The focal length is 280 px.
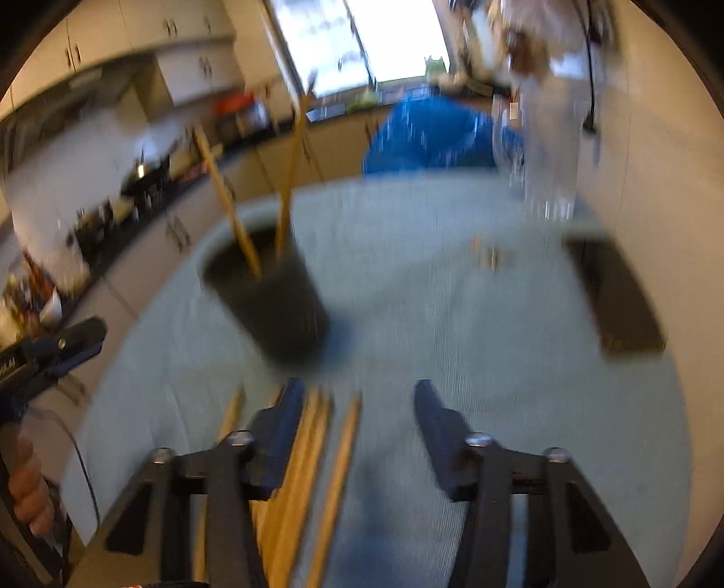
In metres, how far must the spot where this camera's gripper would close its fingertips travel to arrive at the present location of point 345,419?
0.07

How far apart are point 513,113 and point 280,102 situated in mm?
1983

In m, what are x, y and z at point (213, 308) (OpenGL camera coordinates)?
(-0.188, 0.006, -0.330)

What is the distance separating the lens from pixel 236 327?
0.953 feet

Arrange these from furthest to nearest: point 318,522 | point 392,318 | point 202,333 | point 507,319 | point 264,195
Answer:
1. point 264,195
2. point 202,333
3. point 392,318
4. point 507,319
5. point 318,522

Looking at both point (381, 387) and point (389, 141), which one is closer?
point (381, 387)

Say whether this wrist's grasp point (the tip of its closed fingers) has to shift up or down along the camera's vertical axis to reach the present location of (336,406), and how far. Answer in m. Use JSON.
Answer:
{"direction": "down", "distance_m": 0.034}

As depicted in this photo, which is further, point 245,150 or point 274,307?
point 245,150

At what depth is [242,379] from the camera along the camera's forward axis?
238 millimetres

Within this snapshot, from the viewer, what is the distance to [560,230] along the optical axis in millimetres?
262

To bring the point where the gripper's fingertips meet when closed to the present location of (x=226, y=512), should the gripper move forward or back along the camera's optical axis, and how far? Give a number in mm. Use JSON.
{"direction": "back", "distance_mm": 84}

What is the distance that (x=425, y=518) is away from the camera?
129mm

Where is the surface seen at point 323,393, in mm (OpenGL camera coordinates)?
(-26, -63, -209)

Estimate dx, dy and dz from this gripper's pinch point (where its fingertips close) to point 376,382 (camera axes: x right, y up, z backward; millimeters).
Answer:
(14, -16, -76)

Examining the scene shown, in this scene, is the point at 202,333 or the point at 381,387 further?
the point at 202,333

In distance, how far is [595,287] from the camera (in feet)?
0.62

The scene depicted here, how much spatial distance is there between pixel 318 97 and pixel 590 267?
2130 mm

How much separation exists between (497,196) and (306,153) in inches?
52.19

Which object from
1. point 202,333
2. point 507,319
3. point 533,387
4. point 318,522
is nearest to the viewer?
point 318,522

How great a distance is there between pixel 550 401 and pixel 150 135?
209.6 cm

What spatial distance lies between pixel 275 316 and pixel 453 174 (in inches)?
15.63

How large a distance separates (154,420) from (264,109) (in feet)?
5.79

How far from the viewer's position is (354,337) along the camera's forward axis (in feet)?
0.79

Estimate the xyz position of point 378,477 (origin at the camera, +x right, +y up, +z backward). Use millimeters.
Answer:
(14, -106, -155)

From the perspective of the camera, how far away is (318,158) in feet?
4.47

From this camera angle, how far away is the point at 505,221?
297mm

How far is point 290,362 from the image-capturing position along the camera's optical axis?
237 millimetres
